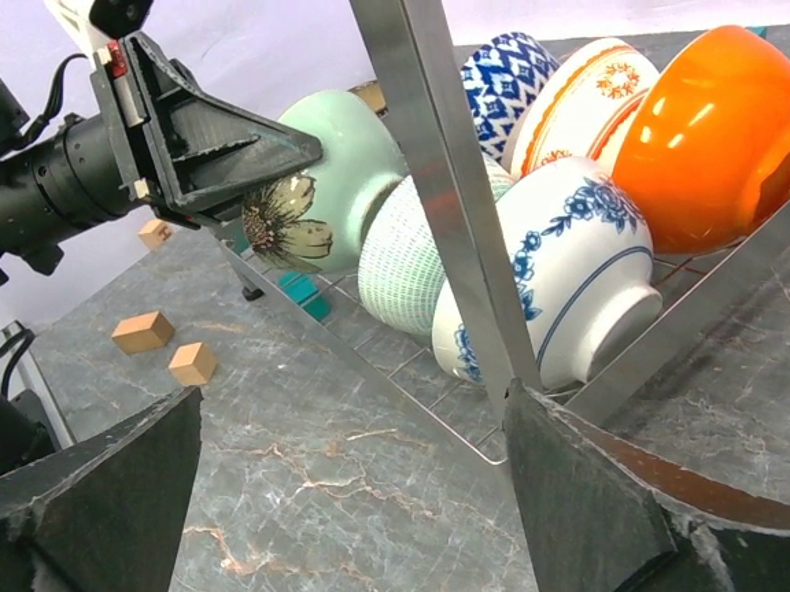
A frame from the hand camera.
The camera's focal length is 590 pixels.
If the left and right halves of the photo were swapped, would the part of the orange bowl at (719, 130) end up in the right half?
no

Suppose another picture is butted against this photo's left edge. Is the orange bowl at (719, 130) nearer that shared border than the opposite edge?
no

